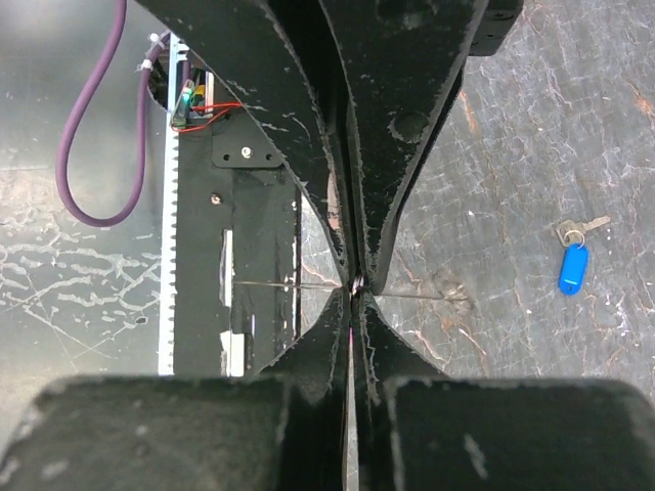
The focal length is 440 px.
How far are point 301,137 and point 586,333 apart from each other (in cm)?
39.5

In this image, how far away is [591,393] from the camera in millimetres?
31

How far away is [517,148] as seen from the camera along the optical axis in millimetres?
410

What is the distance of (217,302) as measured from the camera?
418 mm

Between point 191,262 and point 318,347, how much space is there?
35.3 cm

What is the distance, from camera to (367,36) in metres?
0.064

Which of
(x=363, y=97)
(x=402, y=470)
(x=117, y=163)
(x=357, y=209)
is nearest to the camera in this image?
(x=402, y=470)

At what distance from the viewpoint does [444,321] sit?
1.320 ft

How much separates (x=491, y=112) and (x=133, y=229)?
1.180 feet

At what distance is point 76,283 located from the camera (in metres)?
0.431

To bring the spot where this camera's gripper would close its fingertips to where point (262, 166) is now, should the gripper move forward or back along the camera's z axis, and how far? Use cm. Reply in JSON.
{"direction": "forward", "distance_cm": 27.0}

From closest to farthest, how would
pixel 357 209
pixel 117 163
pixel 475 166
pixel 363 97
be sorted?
pixel 363 97 → pixel 357 209 → pixel 475 166 → pixel 117 163

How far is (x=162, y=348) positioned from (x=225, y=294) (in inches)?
3.03

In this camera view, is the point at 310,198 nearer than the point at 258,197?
Yes

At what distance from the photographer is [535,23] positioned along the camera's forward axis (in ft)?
1.373

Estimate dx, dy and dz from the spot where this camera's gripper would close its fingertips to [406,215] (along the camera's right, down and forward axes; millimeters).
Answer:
(67, -46, 264)

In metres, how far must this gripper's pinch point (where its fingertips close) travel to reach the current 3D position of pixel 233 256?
0.288

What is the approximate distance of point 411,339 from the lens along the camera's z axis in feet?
1.323

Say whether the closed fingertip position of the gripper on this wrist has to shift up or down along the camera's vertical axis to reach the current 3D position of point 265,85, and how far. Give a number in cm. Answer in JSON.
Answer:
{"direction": "up", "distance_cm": 4.7}

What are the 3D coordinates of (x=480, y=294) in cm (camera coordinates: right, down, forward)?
(14.2, 4.5, 40.2)

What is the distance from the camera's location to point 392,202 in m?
0.111

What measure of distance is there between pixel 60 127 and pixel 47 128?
0.013 metres

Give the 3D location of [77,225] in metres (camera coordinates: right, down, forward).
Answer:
(-0.237, -0.019, 0.436)

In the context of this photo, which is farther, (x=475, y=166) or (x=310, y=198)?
(x=475, y=166)

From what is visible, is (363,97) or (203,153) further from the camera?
(203,153)

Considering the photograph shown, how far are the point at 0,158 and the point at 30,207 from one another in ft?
0.190

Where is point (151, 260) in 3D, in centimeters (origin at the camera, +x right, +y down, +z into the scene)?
(-16.4, 1.4, 42.7)
